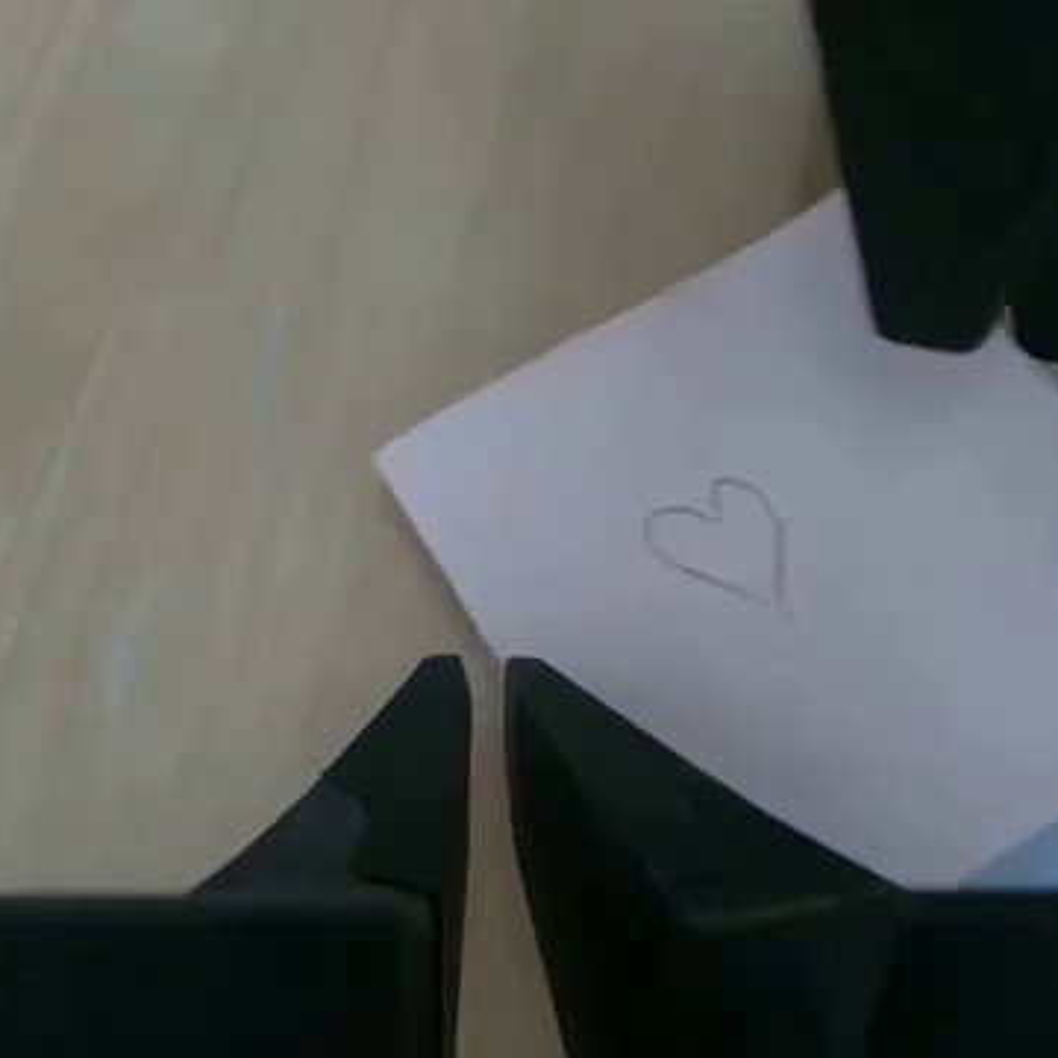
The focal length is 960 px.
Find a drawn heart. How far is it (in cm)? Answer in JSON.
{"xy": [718, 542], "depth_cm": 11.7}
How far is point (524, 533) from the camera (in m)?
0.12
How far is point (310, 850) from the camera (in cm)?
6.4
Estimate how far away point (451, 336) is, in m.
0.14
